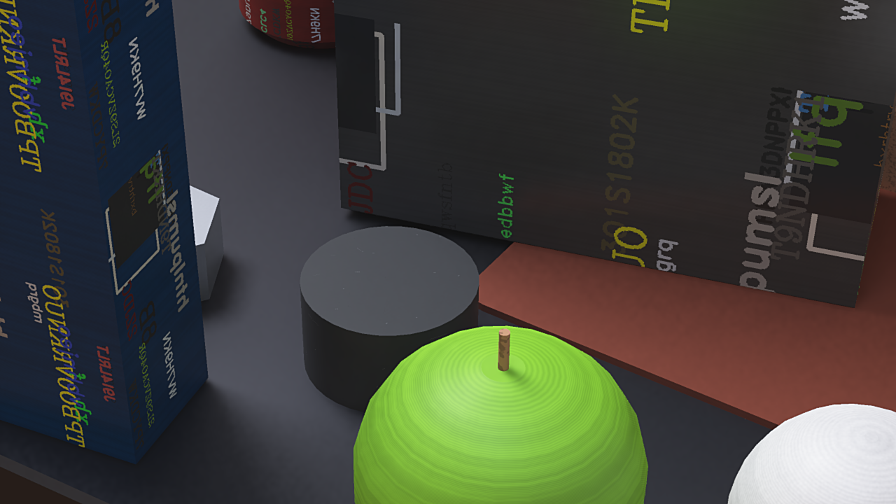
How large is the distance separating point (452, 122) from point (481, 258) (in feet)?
0.144

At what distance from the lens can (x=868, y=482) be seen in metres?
0.372

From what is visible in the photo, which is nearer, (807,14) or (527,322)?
(807,14)

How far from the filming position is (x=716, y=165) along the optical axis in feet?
1.603

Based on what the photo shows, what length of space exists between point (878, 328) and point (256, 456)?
7.06 inches

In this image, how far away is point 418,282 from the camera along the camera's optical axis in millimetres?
470

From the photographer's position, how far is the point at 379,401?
1.299ft

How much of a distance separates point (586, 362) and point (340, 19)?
15.0cm

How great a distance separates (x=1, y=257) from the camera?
1.401 ft

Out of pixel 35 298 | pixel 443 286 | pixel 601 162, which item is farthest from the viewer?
pixel 601 162

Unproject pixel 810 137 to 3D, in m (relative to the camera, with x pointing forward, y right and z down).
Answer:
(0.474, 0.098, -0.031)

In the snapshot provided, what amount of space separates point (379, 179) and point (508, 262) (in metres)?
0.047

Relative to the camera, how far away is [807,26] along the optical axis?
17.94 inches

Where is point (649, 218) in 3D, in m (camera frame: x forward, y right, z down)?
(0.506, 0.058, -0.010)

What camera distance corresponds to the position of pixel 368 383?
463mm

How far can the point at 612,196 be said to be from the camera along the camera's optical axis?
19.90 inches

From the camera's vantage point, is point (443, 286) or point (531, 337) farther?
point (443, 286)
